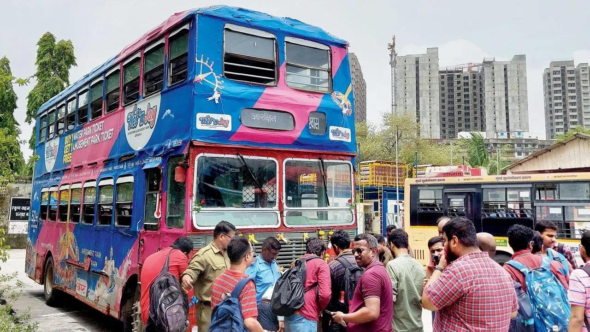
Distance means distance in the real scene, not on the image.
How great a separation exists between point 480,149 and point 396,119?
348 inches

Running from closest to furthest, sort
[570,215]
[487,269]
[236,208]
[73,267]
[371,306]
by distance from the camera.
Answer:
[487,269]
[371,306]
[236,208]
[73,267]
[570,215]

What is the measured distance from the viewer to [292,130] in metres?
6.96

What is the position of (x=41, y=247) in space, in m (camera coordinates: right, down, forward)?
(-6.33, 2.03, 12.05)

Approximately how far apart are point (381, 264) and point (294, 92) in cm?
373

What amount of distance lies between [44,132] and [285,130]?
9.02 metres

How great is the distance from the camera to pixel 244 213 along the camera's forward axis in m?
6.41

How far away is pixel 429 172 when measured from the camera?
19.2 meters

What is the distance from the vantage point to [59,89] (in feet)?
102

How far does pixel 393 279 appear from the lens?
430 centimetres

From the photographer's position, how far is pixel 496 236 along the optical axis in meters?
12.9

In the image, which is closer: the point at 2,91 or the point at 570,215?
the point at 2,91

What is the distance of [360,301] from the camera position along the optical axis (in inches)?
158

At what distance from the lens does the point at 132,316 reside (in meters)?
7.16

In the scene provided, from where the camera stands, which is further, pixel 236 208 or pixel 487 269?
pixel 236 208

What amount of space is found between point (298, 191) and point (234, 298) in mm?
3434

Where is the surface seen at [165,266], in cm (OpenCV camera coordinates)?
(-120, 93, 448)

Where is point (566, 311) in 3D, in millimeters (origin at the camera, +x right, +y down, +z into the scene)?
(2225, 1194, 3951)

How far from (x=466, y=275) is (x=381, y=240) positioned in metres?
3.31

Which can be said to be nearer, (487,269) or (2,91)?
(487,269)

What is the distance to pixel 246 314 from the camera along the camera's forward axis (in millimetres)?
3586

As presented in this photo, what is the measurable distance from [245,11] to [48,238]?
7.90 meters

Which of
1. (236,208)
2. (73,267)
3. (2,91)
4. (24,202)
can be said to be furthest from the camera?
(24,202)
